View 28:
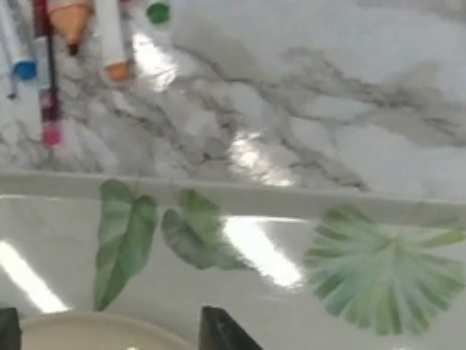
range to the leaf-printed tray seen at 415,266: 32.9 cm.
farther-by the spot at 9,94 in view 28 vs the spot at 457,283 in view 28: 5.2 cm.
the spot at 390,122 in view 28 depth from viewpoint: 35.0 cm.
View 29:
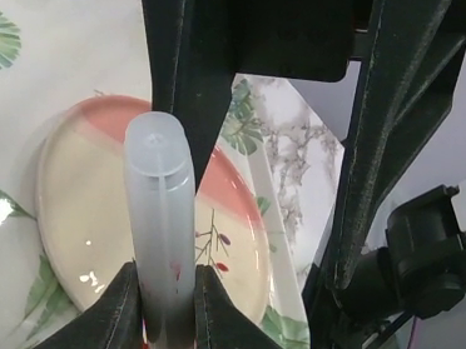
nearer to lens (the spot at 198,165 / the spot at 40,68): The spot at 198,165.
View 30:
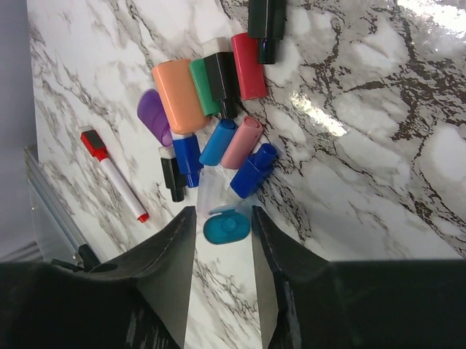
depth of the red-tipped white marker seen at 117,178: 26.9 cm.
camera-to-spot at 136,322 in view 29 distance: 10.3 cm.
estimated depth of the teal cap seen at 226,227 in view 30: 14.5 cm.
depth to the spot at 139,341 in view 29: 10.8 cm.
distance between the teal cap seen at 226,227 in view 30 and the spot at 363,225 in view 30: 6.5 cm.
